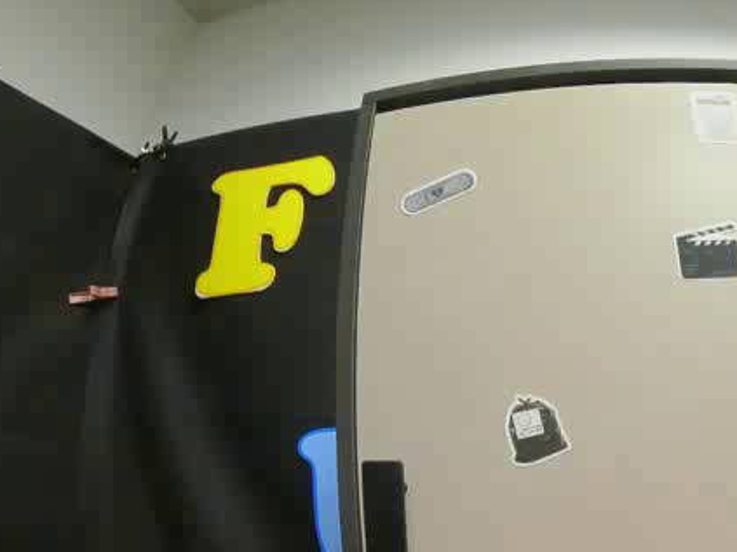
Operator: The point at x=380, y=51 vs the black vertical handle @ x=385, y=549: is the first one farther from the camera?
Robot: yep
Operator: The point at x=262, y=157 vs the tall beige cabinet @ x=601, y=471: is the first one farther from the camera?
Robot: yep
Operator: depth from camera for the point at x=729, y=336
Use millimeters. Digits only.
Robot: 286
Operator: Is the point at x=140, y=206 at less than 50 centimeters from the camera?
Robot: nope
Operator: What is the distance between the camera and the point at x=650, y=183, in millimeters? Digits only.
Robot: 348
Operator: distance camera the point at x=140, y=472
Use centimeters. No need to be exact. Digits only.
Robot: 102
